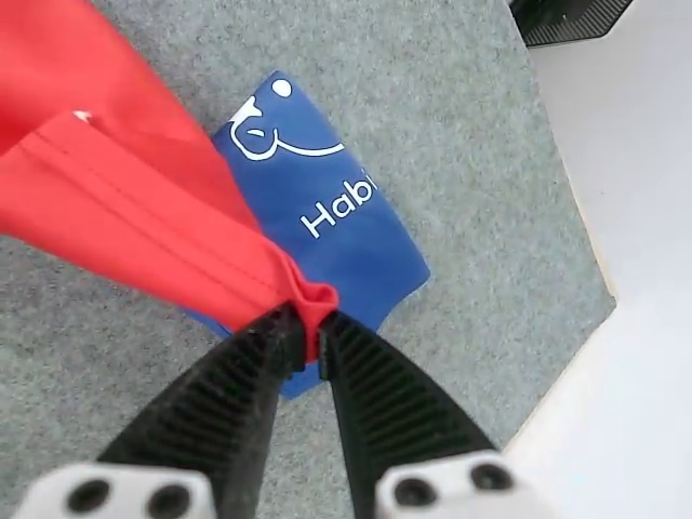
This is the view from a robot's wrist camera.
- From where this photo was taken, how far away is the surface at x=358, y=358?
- About 4.5 in.
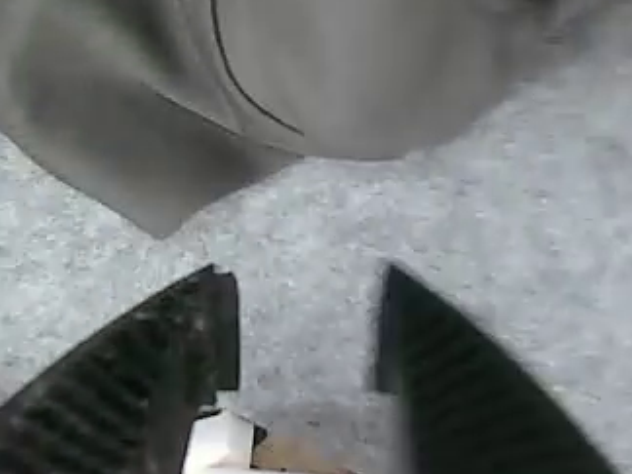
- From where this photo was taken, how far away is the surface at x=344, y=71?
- About 7.1 in.
